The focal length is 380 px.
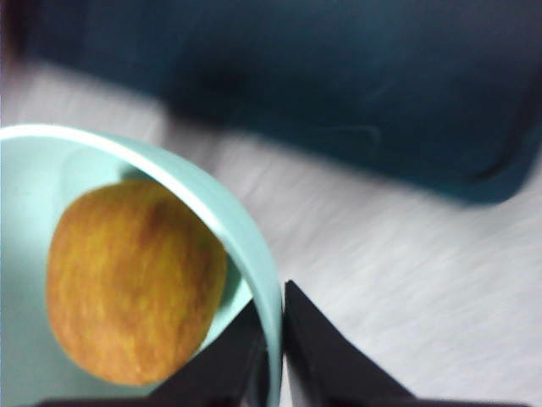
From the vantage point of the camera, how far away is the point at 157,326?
104 mm

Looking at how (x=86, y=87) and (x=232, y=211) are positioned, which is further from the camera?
(x=86, y=87)

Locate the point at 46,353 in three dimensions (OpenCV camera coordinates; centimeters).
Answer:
(-8.2, 5.3, 13.5)

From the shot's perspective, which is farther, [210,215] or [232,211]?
[232,211]

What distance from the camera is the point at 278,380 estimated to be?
0.093 meters

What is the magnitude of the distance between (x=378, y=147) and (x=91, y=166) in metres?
0.122

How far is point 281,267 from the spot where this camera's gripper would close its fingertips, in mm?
78

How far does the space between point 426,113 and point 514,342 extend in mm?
121

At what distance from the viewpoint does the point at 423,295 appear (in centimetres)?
19.2

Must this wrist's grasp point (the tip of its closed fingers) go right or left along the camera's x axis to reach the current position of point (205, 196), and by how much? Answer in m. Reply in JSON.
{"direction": "left", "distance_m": 0.018}

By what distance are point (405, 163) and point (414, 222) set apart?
0.098 feet

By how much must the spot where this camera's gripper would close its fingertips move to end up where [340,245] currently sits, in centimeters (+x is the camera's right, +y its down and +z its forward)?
(3.1, -0.8, 7.1)

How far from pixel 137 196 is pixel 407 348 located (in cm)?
15.7

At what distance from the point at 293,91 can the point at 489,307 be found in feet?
0.464

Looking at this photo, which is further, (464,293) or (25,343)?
(464,293)

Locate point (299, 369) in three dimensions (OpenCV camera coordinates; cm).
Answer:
(0.5, 3.9, 8.9)

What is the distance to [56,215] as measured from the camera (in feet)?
0.420

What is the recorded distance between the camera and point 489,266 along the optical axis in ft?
0.604

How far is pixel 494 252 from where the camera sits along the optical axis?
0.183m

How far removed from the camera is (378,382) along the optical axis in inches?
2.75

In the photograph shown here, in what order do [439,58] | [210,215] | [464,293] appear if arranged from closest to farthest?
1. [210,215]
2. [439,58]
3. [464,293]

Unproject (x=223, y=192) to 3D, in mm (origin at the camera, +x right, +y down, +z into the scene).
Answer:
(-16, -3, 115)

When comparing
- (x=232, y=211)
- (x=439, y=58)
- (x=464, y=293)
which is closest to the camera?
(x=232, y=211)

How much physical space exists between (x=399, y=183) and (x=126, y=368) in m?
0.138

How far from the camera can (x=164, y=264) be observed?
107 mm

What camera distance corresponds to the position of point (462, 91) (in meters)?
0.169

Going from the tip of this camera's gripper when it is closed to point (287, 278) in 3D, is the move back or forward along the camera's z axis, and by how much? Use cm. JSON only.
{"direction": "forward", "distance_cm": 7.8}
